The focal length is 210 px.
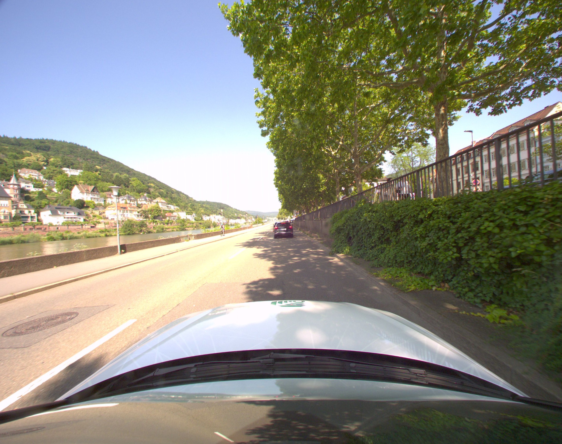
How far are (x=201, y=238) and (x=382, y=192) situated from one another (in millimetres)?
22092

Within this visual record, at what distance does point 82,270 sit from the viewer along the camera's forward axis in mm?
8372

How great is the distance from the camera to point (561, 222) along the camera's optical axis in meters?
2.16

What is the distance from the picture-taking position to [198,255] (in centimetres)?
1127

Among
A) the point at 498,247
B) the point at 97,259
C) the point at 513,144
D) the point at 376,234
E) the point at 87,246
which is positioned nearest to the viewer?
the point at 498,247

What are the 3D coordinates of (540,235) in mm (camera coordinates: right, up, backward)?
(2935, -168, -2413)

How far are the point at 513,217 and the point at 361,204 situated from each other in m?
6.11

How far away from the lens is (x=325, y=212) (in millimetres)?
17534

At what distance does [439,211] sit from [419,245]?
771mm

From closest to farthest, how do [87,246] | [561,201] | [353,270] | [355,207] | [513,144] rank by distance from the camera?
[561,201] < [513,144] < [353,270] < [355,207] < [87,246]

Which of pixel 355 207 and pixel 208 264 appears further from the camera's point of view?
pixel 355 207

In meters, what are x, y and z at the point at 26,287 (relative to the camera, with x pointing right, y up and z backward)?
(-7.37, -1.88, -5.99)

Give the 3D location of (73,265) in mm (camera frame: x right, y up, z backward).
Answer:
(-9556, -1994, -9503)

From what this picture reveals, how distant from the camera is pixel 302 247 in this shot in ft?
39.5

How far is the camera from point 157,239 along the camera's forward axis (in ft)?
55.3

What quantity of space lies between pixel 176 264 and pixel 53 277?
3.83m

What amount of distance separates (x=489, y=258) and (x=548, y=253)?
2.14ft

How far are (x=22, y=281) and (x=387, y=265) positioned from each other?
11233mm

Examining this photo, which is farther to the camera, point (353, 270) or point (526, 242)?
point (353, 270)

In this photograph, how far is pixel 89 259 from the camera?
10.6m

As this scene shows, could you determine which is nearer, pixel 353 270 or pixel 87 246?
pixel 353 270

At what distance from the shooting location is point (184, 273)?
6.83m

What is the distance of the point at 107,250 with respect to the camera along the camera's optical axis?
11.7m
